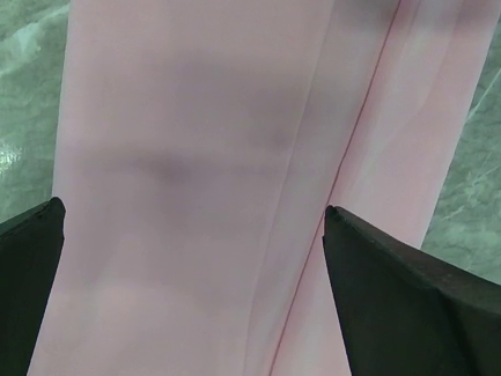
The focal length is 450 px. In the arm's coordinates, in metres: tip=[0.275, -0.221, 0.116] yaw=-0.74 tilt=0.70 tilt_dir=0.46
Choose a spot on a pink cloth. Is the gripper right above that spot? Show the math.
Pink cloth: at (262, 75)
Spot straight below the gripper: (144, 148)
Gap right in the image ≈ 0.065 m
Gap up in the image ≈ 0.039 m
Image right, in the arm's axes = (cos(yaw), sin(yaw)) = (cos(-0.74), sin(-0.74)) = (0.738, -0.674)
Image up, in the arm's axes = (-sin(yaw), cos(yaw)) = (0.674, 0.738)
Move = gap right × image right + gap up × image up = 0.065 × (0.738, -0.674) + 0.039 × (0.674, 0.738) = (0.074, -0.015) m
Goal = tip + move = (0.275, -0.221) + (0.074, -0.015) = (0.349, -0.236) m
Distance to move = √(0.074² + (-0.015)²) = 0.076 m
Lined up (within 0.02 m)? 0.076 ≥ 0.02, so no
